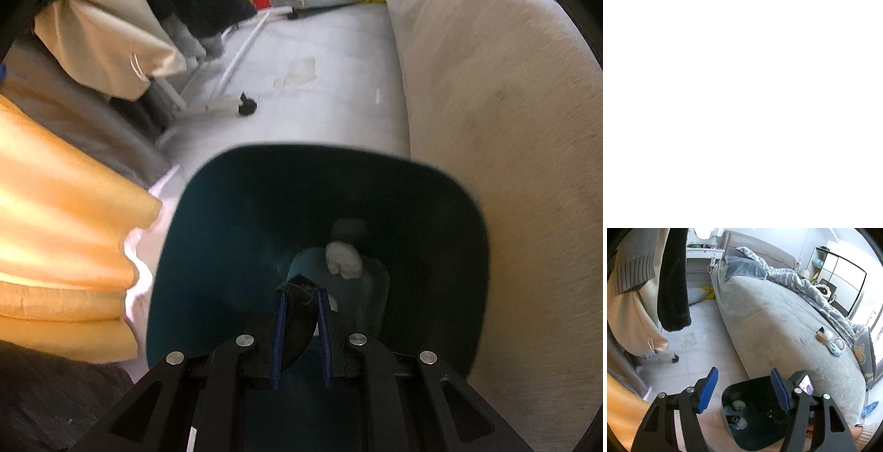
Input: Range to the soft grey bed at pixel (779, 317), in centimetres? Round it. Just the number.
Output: 38
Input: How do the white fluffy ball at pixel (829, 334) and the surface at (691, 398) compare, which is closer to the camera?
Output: surface at (691, 398)
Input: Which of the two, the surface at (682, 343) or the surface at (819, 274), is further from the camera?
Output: surface at (819, 274)
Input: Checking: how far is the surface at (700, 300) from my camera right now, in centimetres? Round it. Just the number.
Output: 114
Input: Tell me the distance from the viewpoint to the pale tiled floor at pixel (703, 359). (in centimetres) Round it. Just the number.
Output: 64
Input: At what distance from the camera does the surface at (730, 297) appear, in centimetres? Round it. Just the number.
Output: 71
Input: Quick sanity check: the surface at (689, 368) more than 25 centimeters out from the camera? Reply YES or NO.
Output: YES
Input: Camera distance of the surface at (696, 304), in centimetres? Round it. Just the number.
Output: 107
